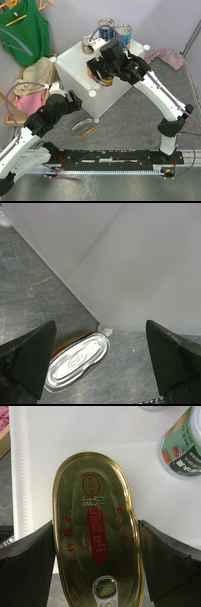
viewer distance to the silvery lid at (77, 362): 0.304 m
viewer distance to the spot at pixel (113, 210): 0.128 m
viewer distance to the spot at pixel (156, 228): 0.113 m
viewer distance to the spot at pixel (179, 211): 0.096 m
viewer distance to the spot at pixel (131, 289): 0.186 m
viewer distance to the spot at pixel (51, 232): 0.224 m
